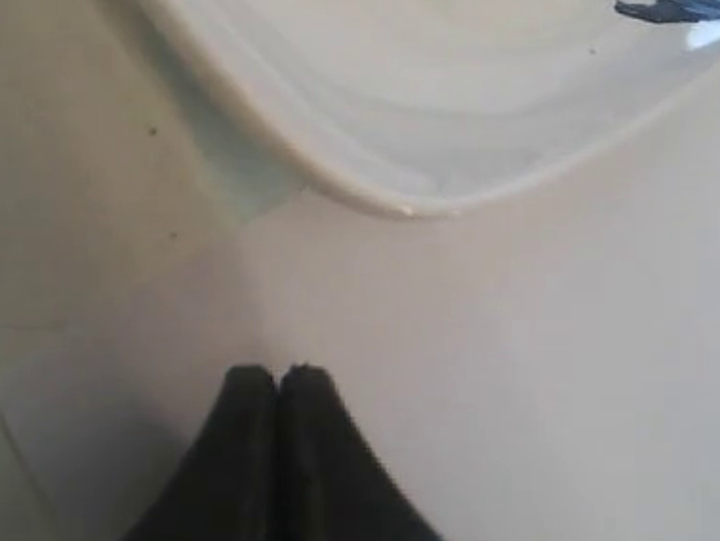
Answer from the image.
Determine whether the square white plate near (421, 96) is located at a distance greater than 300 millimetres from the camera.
nope
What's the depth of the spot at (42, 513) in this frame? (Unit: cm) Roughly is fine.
11 centimetres
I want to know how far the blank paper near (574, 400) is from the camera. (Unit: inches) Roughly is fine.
7 inches
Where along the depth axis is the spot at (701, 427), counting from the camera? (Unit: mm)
204 millimetres
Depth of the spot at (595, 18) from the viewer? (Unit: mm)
186 millimetres
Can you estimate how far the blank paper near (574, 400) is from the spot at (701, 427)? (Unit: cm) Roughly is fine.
4 centimetres
